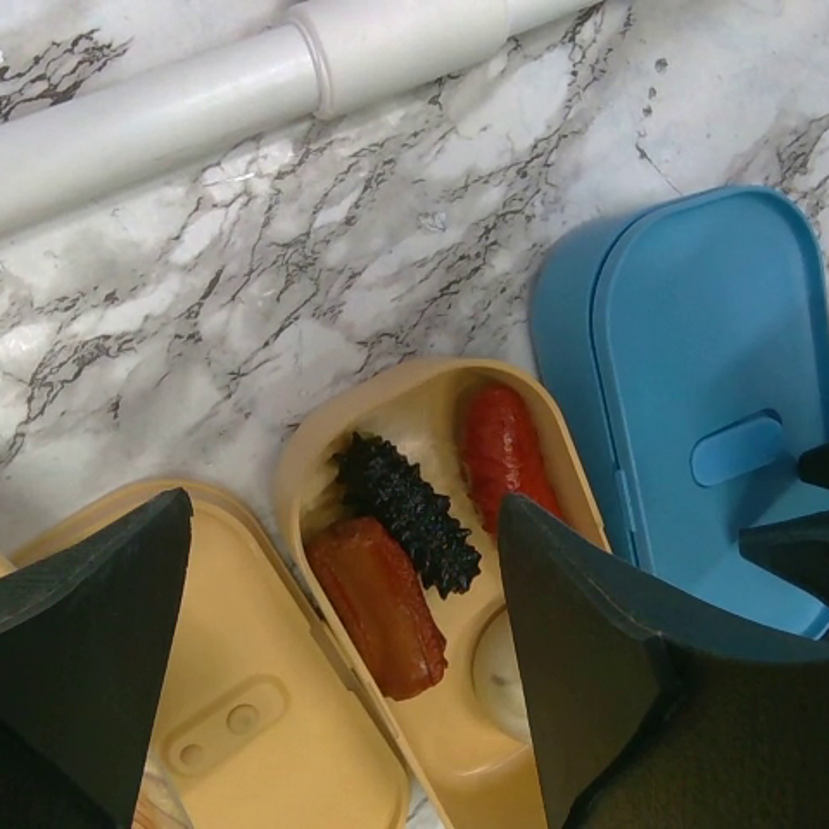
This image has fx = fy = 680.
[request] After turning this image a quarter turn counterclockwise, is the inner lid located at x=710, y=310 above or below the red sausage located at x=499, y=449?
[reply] Above.
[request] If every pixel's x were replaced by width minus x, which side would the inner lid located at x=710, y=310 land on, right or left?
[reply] Left.
